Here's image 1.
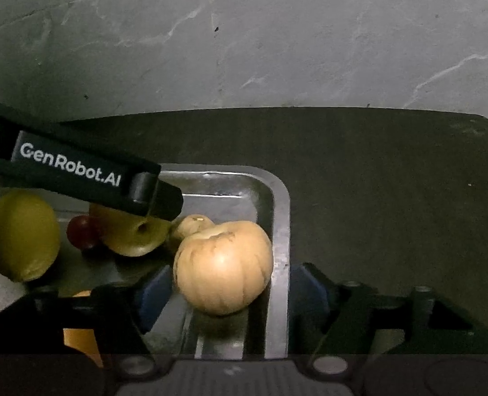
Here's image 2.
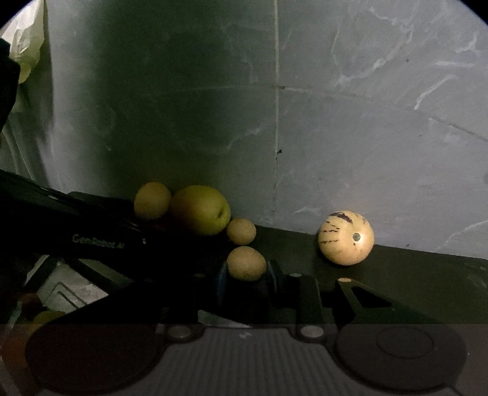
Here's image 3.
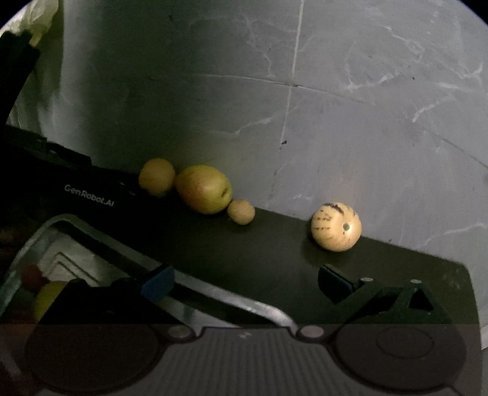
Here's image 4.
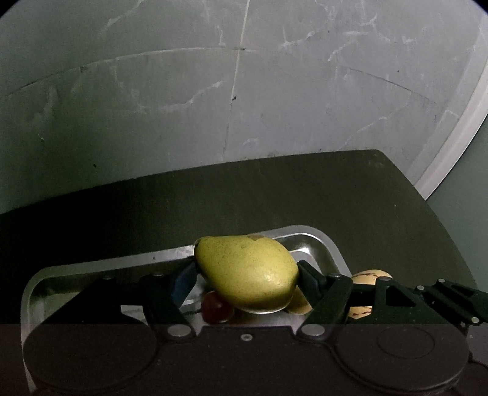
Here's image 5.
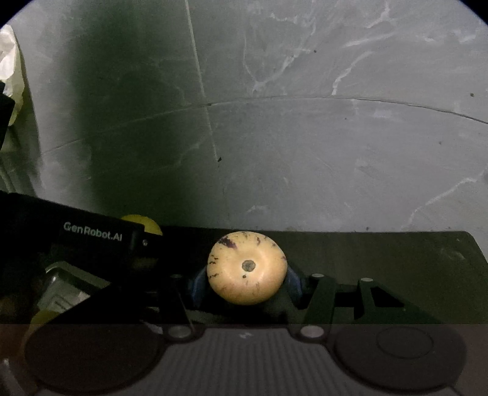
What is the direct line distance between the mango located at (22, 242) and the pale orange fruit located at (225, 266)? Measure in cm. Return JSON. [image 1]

{"answer_cm": 12.5}

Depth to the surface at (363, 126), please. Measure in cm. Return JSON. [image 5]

{"answer_cm": 15.1}

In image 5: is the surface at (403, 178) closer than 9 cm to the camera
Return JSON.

{"answer": false}

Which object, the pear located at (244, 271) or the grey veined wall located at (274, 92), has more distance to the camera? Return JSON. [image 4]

{"answer": "grey veined wall"}

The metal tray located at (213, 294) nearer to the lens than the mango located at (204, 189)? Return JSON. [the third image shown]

{"answer": true}

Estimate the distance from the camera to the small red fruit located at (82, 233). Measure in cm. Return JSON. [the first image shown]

{"answer_cm": 17.9}

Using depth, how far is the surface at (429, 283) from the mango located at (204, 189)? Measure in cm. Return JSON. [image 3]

{"answer_cm": 28.8}

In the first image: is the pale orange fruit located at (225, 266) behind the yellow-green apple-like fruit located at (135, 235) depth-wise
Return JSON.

{"answer": false}

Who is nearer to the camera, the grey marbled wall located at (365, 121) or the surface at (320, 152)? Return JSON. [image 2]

{"answer": "grey marbled wall located at (365, 121)"}

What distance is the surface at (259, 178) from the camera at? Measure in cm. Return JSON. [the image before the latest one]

{"answer_cm": 28.1}

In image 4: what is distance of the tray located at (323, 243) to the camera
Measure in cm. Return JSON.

{"answer_cm": 22.0}

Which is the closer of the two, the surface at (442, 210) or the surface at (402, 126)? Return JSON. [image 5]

{"answer": "surface at (402, 126)"}

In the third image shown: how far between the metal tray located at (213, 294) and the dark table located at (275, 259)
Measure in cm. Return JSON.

{"answer_cm": 7.2}

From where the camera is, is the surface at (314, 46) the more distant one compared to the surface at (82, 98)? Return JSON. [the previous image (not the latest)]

{"answer": true}

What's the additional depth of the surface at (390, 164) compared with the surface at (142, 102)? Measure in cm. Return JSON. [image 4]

{"answer_cm": 19.0}

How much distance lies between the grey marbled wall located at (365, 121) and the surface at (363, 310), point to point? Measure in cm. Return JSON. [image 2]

{"answer_cm": 13.9}

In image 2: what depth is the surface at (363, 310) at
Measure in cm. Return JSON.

{"answer_cm": 6.5}

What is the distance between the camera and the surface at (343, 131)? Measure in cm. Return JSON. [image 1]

{"answer_cm": 25.7}

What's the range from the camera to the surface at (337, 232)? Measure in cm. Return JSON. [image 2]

{"answer_cm": 17.7}

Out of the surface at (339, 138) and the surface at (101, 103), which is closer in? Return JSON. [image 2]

{"answer": "surface at (339, 138)"}

